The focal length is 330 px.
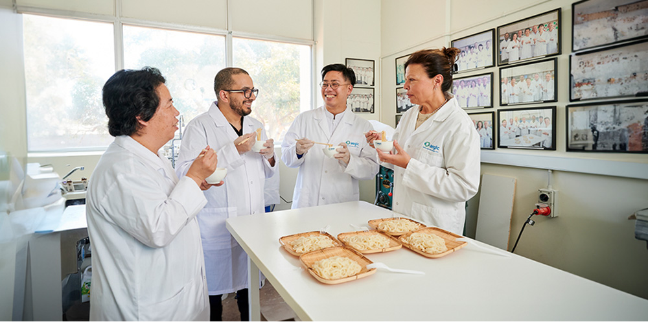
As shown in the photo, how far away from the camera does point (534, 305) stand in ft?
3.09

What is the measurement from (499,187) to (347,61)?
256cm

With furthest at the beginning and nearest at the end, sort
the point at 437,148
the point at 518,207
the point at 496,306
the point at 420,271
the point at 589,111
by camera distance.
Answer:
1. the point at 518,207
2. the point at 589,111
3. the point at 437,148
4. the point at 420,271
5. the point at 496,306

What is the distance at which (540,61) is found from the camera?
2.74m

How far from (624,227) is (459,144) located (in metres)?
1.49

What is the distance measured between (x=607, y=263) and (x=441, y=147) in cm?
164

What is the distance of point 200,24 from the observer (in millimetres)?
3895

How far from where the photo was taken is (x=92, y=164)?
11.2ft

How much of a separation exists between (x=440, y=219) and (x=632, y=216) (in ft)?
4.50

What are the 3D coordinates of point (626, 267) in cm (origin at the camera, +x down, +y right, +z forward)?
(72, 209, 227)

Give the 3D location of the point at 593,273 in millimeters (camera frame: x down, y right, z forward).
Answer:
(833, 2011, 2459)

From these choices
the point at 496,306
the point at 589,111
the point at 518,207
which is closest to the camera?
the point at 496,306

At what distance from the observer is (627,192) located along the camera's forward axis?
2.24 m

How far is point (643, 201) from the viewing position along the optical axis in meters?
2.17

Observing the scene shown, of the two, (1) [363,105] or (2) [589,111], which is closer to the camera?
(2) [589,111]

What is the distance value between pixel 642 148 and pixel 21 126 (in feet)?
13.7

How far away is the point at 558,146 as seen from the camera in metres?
2.64

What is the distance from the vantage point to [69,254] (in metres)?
2.23

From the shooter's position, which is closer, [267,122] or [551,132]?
[551,132]

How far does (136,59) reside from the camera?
366cm

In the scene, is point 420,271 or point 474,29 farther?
point 474,29

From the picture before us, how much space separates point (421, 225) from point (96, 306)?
145 centimetres

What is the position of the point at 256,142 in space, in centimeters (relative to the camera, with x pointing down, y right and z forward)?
(-13, -43, 211)
